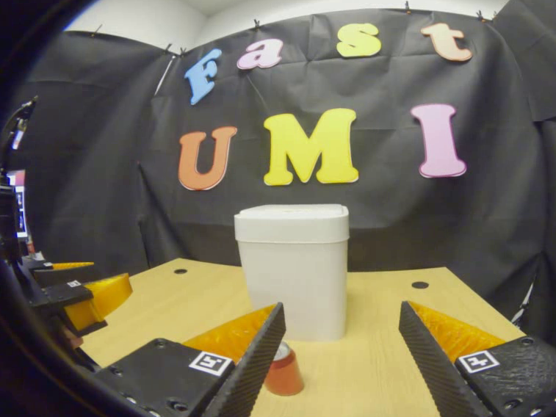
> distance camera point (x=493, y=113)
0.49 metres
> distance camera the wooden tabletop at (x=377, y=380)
0.26 metres
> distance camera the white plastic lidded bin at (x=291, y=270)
0.40 metres
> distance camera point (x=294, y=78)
0.85 metres
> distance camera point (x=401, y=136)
0.68 metres
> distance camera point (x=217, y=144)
0.98 metres
